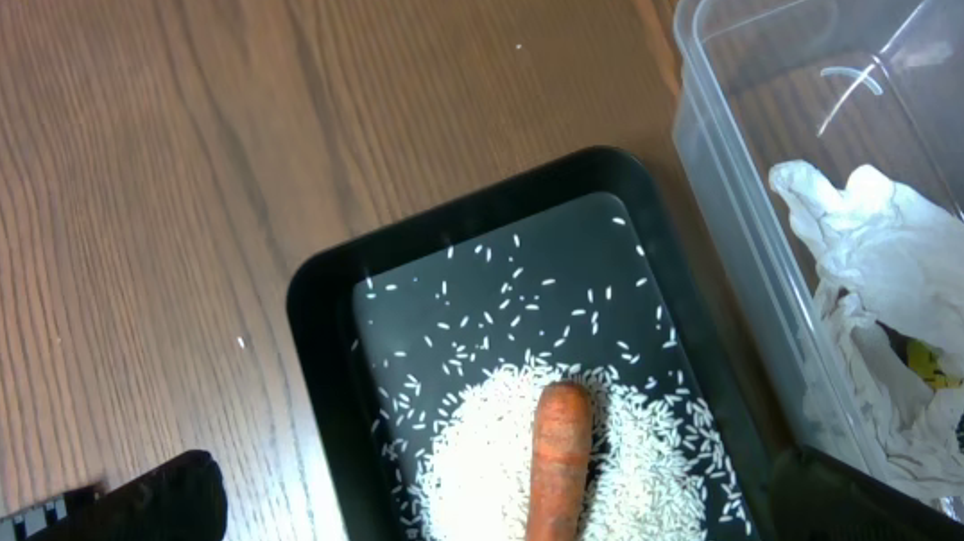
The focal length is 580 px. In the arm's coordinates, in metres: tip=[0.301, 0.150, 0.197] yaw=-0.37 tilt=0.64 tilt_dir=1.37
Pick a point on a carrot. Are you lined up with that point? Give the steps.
Carrot: pixel (561, 452)
Going straight down, the gripper lands at: (537, 413)
Error right in the picture ≈ 0.011 m
Error up in the picture ≈ -0.017 m
Picture right, in the arm's axes = (cos(yaw), sin(yaw)) = (cos(-0.37), sin(-0.37)) = (0.932, -0.362)
Picture up, in the arm's axes = (-sin(yaw), cos(yaw)) = (0.362, 0.932)
Move = error right × picture right + error up × picture up = 0.011 × (0.932, -0.362) + (-0.017) × (0.362, 0.932) = (0.004, -0.020) m
New position = tip + move = (0.301, 0.150) + (0.004, -0.020) = (0.305, 0.130) m
Length of the move = √(0.004² + (-0.020)²) = 0.02040 m
Lined up (within 0.02 m)? 0.02040 ≥ 0.02, so no
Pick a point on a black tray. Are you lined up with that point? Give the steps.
Black tray: pixel (362, 321)
Going straight down, the gripper lands at: (537, 413)
Error right in the picture ≈ -0.097 m
Error up in the picture ≈ 0.045 m
Picture right, in the arm's axes = (cos(yaw), sin(yaw)) = (cos(-0.37), sin(-0.37)) = (0.932, -0.362)
Picture up, in the arm's axes = (-sin(yaw), cos(yaw)) = (0.362, 0.932)
Move = error right × picture right + error up × picture up = -0.097 × (0.932, -0.362) + 0.045 × (0.362, 0.932) = (-0.074, 0.077) m
New position = tip + move = (0.301, 0.150) + (-0.074, 0.077) = (0.227, 0.227) m
Length of the move = √((-0.074)² + 0.077²) = 0.107 m
Lined up (within 0.02 m)? 0.107 ≥ 0.02, so no
